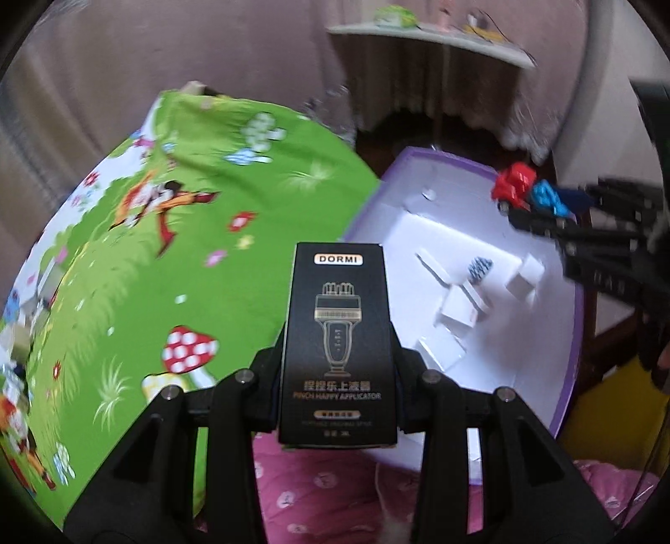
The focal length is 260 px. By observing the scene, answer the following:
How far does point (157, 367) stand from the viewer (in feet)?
0.628

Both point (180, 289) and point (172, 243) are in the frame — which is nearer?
point (180, 289)

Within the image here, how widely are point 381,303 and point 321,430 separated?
0.051m

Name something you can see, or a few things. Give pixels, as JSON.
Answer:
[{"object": "purple-edged bin", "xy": [565, 376]}]

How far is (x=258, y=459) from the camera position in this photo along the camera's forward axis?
0.180 m

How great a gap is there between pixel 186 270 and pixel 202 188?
144 millimetres

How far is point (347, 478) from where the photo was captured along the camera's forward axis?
16.6 cm

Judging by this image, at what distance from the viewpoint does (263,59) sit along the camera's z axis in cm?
55.8

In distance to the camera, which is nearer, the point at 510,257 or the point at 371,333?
the point at 371,333

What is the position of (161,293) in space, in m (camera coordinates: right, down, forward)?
(-0.198, 0.035, 0.236)

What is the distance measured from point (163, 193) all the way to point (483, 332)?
0.511 m

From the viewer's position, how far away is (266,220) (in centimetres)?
27.1

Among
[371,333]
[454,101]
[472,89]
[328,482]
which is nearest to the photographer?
[371,333]

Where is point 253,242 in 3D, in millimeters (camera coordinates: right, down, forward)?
(-89, -21, 257)

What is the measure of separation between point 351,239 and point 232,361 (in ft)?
0.508

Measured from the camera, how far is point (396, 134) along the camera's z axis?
1.368 m

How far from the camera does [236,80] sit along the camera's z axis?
0.547 m

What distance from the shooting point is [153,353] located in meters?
0.199
